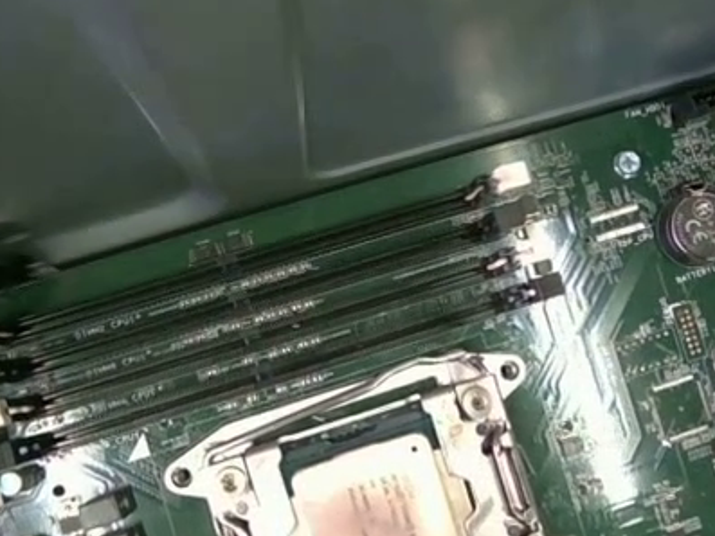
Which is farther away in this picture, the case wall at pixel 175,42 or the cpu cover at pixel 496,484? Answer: the cpu cover
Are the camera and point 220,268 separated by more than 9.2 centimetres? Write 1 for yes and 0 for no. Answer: 1
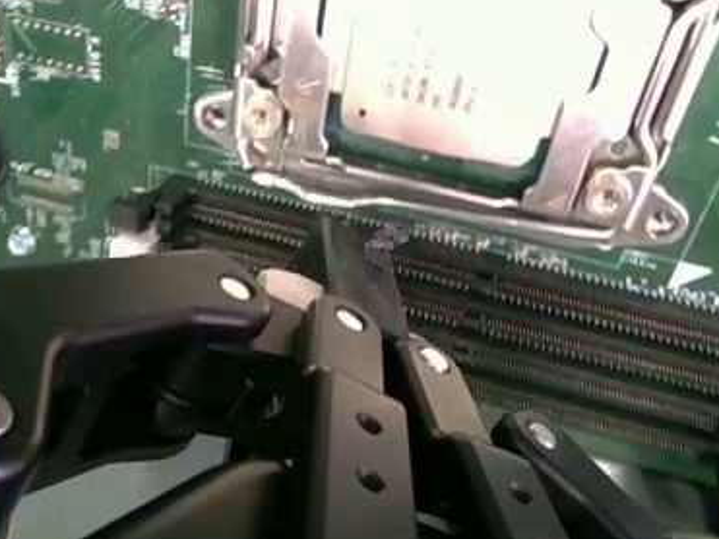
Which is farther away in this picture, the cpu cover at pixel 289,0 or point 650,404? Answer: point 650,404
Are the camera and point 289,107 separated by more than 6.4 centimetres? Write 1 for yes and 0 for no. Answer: 1
